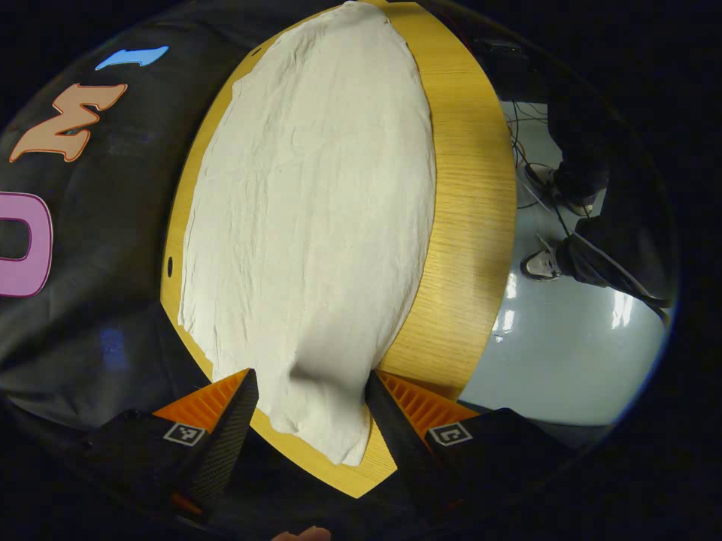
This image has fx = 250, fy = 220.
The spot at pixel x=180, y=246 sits 38 cm from the camera.
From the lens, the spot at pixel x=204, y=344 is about 27 cm away.
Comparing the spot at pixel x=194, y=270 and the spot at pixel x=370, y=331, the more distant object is the spot at pixel x=194, y=270.
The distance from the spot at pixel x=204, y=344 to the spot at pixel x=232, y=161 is 29 cm.
